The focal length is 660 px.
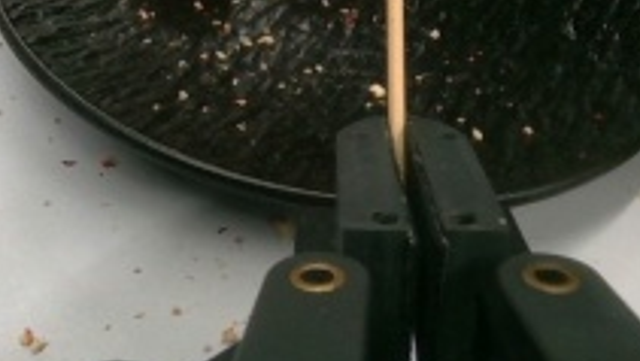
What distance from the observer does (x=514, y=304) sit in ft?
0.222

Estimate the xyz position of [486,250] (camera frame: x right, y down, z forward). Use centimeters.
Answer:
(1.9, 0.8, 7.6)

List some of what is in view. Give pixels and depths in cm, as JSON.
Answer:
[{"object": "black plate", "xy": [532, 31], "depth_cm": 20.1}]

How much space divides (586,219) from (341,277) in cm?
11.7

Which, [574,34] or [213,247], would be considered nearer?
[213,247]

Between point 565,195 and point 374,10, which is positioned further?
point 374,10

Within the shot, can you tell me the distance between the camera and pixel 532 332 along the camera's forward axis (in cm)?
6.4

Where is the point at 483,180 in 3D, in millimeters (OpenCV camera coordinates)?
(21, 0, 86)

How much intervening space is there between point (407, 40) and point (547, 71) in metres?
0.041

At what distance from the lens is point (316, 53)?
0.183 m

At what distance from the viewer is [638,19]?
0.651ft

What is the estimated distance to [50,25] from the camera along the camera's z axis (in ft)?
0.522

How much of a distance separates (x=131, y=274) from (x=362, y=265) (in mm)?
83

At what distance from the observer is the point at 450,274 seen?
0.077 m

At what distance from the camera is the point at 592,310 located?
2.59 inches

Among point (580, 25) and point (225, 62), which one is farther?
point (580, 25)

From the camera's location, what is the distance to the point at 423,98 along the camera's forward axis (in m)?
0.175
